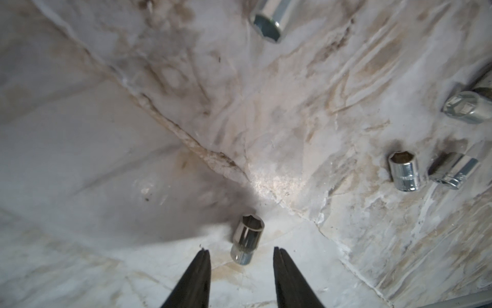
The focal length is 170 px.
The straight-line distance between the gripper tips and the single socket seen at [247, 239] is 0.9 centimeters.
